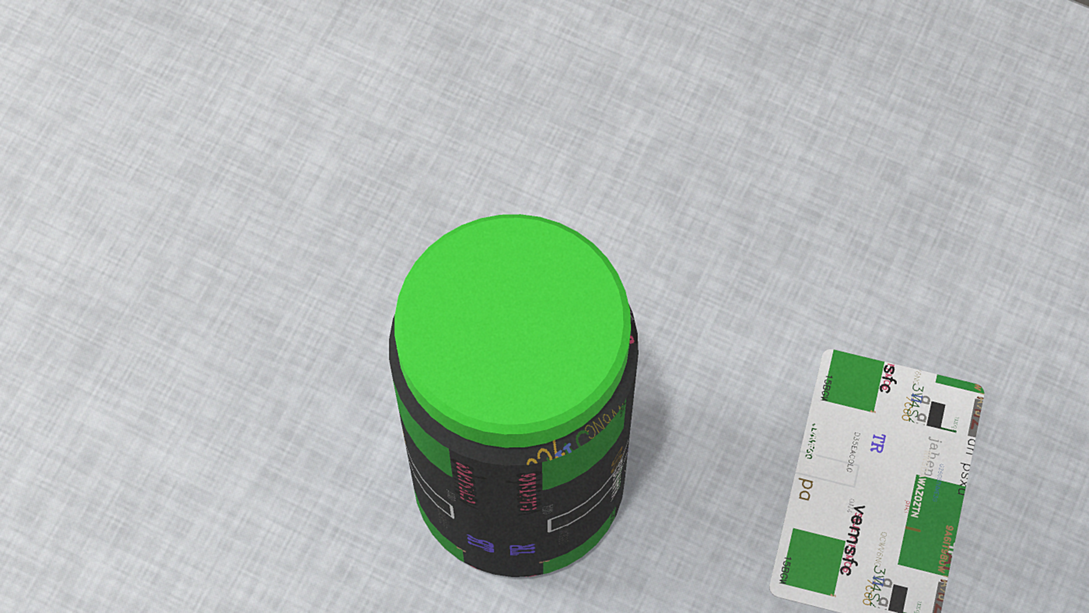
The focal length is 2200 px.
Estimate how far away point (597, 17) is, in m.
0.77
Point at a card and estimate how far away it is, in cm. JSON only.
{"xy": [877, 488], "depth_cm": 70.8}
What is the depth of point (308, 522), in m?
0.70
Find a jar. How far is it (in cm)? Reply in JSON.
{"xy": [515, 392], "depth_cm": 57.1}
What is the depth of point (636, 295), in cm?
73.3
